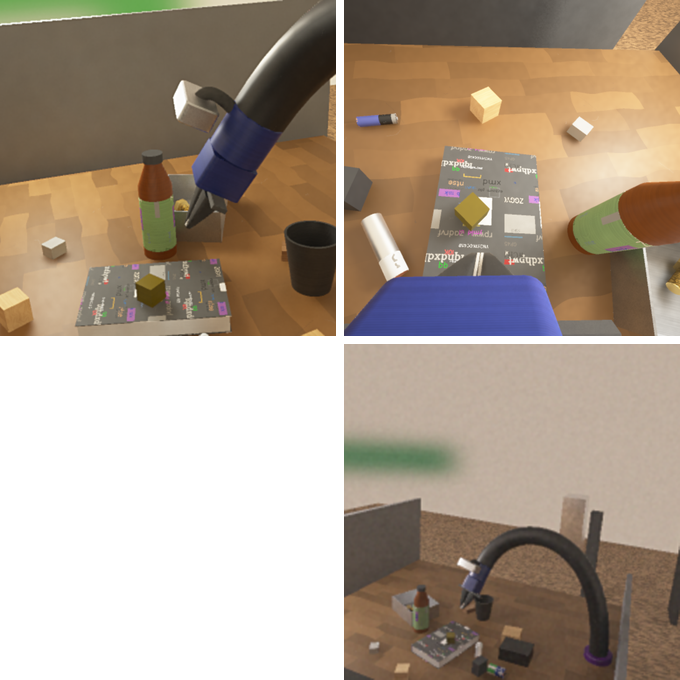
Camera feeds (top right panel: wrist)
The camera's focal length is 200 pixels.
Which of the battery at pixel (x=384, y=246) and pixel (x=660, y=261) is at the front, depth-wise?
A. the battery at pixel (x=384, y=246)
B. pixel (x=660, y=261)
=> A
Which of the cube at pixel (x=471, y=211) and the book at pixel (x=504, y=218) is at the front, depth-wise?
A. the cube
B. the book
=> A
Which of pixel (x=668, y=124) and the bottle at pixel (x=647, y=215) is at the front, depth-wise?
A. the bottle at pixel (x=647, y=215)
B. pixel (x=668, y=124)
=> A
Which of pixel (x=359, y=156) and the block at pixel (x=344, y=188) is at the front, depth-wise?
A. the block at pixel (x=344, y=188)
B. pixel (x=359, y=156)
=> A
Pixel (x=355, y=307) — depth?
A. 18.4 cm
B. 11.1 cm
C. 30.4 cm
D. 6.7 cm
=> A
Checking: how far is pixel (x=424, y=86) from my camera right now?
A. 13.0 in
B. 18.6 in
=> A
